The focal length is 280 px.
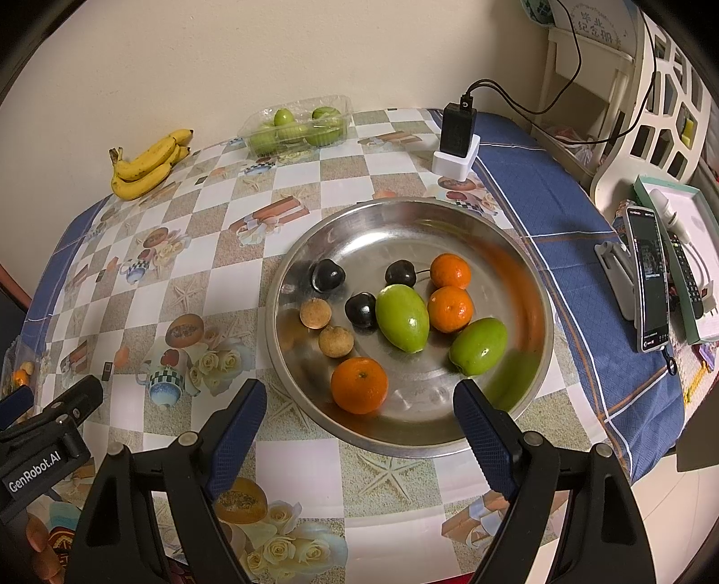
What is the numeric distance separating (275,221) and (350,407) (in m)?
0.24

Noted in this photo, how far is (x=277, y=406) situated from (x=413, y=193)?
0.925 ft

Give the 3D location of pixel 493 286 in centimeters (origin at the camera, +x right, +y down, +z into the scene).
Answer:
(12.8, -0.7, 24.3)

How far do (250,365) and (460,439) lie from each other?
17.9cm

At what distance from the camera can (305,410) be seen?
167mm

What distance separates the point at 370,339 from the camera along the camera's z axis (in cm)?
22.7

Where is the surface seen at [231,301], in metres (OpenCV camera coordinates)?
(-0.130, 0.009, 0.260)

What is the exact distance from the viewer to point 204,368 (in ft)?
0.72

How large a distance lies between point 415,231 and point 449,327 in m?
0.12

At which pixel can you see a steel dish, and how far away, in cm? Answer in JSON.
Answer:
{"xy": [531, 288], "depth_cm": 21.2}

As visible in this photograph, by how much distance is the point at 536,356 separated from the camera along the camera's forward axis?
180 mm

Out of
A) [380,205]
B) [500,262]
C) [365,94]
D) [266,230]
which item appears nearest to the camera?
[500,262]

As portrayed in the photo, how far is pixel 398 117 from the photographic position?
1.512 ft

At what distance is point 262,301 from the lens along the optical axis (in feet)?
0.84

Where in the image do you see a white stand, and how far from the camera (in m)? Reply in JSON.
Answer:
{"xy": [451, 164], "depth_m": 0.325}

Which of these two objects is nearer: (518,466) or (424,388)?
(518,466)

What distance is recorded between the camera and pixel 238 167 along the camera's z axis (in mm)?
404

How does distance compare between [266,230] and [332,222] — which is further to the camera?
[266,230]

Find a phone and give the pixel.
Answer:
(650, 279)

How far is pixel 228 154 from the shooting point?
44.9cm
